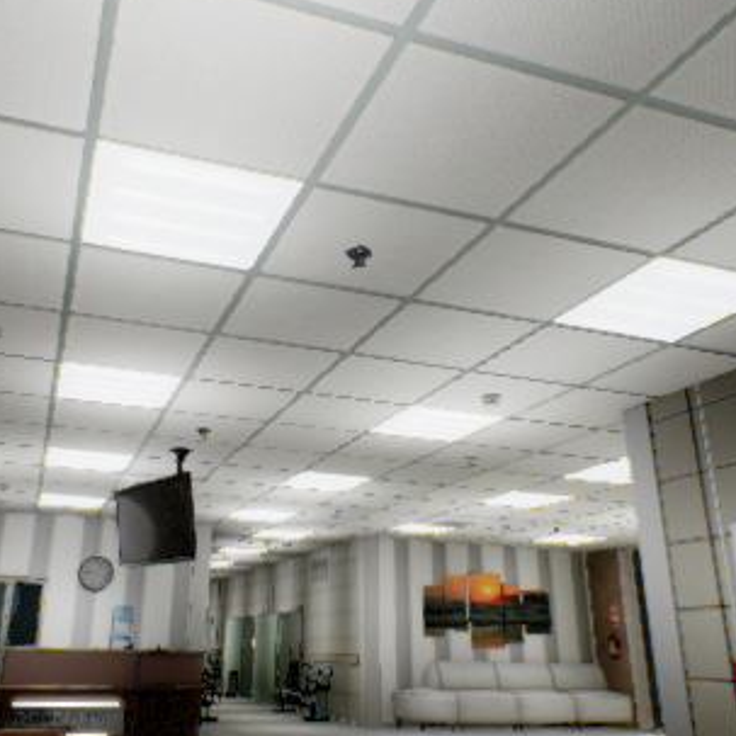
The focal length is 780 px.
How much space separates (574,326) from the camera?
5.33 m

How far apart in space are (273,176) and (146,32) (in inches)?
39.2

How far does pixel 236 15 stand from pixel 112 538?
1192cm

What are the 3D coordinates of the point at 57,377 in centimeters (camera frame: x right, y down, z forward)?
(-259, 8, 620)

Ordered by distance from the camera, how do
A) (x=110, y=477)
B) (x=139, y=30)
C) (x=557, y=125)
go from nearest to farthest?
(x=139, y=30) → (x=557, y=125) → (x=110, y=477)

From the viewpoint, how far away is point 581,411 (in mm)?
7161

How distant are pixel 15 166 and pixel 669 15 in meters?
2.73

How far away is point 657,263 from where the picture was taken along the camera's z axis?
176 inches

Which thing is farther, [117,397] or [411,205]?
[117,397]

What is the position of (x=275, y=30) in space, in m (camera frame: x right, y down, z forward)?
(-0.34, -1.19, 2.70)

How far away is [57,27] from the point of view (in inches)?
104

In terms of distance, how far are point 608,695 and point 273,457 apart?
31.8 ft

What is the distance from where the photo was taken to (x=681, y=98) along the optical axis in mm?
3135

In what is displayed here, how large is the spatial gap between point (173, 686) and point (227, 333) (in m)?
6.36

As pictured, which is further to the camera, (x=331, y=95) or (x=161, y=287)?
(x=161, y=287)

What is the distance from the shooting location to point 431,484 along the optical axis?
10258 mm

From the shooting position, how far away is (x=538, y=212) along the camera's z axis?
3.91 metres

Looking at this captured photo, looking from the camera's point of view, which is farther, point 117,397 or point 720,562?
point 117,397

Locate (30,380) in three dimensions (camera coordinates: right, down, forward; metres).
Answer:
(-2.82, 0.10, 6.21)

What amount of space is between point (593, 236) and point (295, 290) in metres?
1.71

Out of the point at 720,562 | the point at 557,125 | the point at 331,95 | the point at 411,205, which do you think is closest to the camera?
the point at 331,95

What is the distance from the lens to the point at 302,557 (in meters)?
18.1

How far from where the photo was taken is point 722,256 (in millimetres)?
4395
